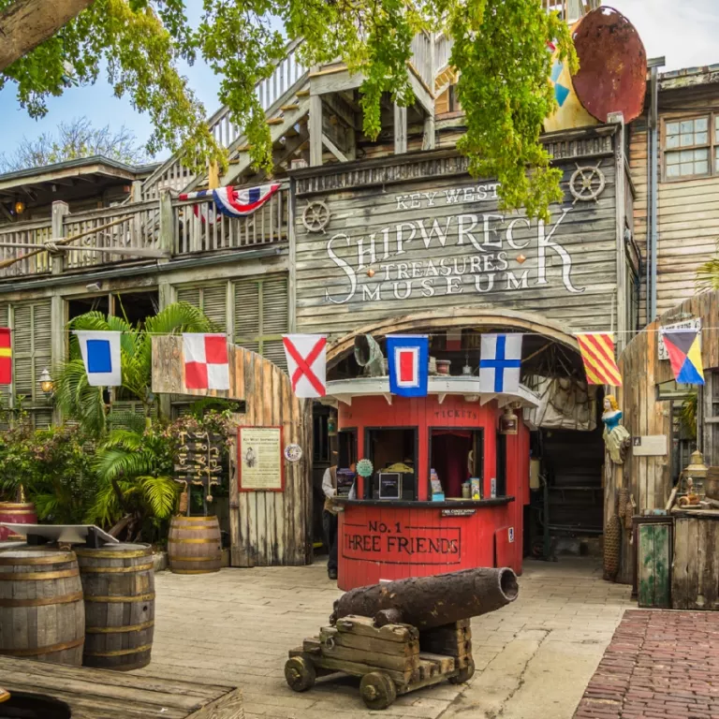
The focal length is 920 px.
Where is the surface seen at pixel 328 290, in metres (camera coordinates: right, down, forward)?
(-0.51, -1.13, 15.02)

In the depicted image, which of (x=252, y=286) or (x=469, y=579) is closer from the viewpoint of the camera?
(x=469, y=579)

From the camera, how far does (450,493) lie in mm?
11727

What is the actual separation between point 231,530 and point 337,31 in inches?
306

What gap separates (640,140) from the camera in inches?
635

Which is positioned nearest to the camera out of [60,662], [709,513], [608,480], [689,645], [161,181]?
[60,662]

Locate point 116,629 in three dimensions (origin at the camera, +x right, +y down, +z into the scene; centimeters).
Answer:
(-180, 200, 679)

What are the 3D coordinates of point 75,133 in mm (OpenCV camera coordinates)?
(-12322, -9805, 39688)

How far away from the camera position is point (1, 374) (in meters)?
12.1

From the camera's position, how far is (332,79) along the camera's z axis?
16172 millimetres

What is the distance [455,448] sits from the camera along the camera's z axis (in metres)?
11.8

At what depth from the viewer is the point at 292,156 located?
59.8 feet

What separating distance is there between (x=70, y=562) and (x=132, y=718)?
2464mm

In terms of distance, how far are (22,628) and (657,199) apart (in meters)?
13.1

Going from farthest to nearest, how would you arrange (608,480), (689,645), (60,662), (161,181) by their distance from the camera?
1. (161,181)
2. (608,480)
3. (689,645)
4. (60,662)

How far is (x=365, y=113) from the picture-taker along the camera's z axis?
10.0 m

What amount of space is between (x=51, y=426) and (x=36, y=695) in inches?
510

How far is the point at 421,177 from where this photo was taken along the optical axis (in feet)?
47.2

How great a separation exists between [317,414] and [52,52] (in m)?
8.50

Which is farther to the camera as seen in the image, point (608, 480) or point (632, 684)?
point (608, 480)

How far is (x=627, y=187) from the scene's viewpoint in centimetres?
1419

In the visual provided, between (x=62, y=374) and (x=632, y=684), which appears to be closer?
(x=632, y=684)

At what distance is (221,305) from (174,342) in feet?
9.07
